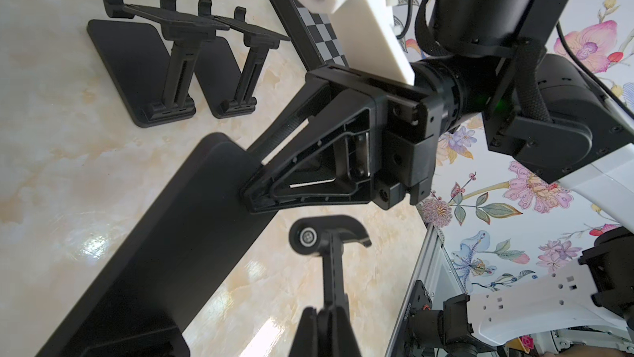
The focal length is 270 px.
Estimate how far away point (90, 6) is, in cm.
29.2
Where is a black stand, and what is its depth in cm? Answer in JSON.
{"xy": [152, 79], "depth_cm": 31.1}
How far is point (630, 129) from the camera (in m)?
0.173
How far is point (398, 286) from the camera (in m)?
0.574
